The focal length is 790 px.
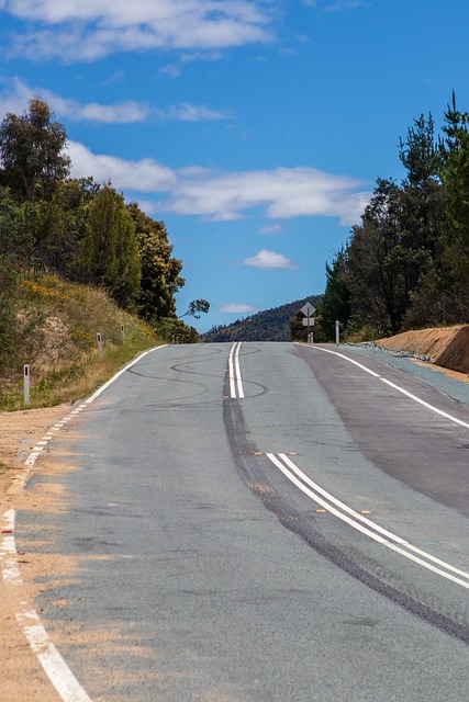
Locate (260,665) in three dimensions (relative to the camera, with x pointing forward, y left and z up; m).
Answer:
(4.70, -0.16, -1.87)

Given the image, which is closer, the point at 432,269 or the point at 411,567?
the point at 411,567

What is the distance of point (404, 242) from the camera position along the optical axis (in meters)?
50.1

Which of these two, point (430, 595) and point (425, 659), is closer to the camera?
point (425, 659)

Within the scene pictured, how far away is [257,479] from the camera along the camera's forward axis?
38.0ft

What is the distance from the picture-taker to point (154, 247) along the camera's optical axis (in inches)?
2490

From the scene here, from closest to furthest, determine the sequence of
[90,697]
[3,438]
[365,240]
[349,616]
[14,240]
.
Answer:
1. [90,697]
2. [349,616]
3. [3,438]
4. [14,240]
5. [365,240]

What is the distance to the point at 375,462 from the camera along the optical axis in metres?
13.2

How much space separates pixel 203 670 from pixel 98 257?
1820 inches

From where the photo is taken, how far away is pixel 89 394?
896 inches

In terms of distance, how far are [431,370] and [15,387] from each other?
46.1ft

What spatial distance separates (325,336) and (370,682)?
232 ft

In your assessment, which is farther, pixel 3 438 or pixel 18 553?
pixel 3 438

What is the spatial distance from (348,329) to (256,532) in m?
54.0

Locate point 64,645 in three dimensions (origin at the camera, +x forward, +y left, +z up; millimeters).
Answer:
(4977, 1075, -1862)

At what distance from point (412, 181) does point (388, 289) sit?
728 centimetres

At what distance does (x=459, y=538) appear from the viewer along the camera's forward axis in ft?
27.8

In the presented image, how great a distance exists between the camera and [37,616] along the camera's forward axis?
5.49 metres

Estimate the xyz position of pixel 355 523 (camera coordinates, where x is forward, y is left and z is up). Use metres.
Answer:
(8.95, -1.37, -1.97)

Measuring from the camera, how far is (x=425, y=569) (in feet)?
23.3

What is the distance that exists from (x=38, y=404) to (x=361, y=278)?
34636 mm

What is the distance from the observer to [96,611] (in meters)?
5.64

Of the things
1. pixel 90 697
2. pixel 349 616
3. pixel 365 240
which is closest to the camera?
pixel 90 697
